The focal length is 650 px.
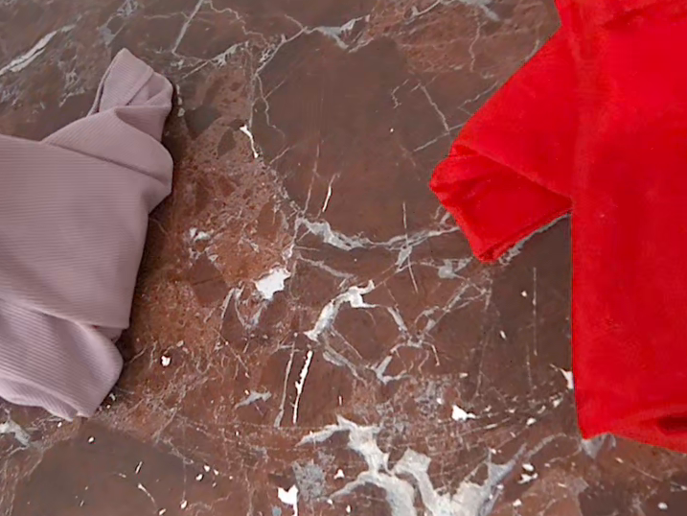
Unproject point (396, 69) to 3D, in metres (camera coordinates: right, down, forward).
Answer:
(0.027, -0.099, 0.357)

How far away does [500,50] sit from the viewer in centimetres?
33.0

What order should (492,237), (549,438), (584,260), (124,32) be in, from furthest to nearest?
(124,32) > (492,237) > (549,438) > (584,260)

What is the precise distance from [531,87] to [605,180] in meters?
0.07

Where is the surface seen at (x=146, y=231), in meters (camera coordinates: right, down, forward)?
(-0.125, -0.016, 0.396)

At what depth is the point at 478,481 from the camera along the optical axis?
27.8cm

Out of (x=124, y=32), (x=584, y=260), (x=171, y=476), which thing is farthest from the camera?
(x=124, y=32)

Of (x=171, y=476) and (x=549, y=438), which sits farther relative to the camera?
(x=171, y=476)

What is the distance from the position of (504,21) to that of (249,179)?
163 mm

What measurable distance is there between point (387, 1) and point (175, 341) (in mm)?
223

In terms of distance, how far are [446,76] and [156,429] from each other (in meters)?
0.24

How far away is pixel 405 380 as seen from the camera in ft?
0.99

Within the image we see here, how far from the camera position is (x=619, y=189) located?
0.23 metres

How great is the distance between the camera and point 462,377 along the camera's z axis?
293mm

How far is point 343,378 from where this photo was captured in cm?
31.8

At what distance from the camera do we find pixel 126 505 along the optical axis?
1.161 ft

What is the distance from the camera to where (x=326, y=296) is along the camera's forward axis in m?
0.34

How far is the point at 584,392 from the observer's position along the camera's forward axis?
0.25 m

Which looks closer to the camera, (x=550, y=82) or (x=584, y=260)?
(x=584, y=260)

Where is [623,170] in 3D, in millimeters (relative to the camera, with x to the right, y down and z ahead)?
(95, -29, 232)

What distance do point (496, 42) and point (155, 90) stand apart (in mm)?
224

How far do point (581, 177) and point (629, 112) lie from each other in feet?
0.09

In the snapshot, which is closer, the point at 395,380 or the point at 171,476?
the point at 395,380
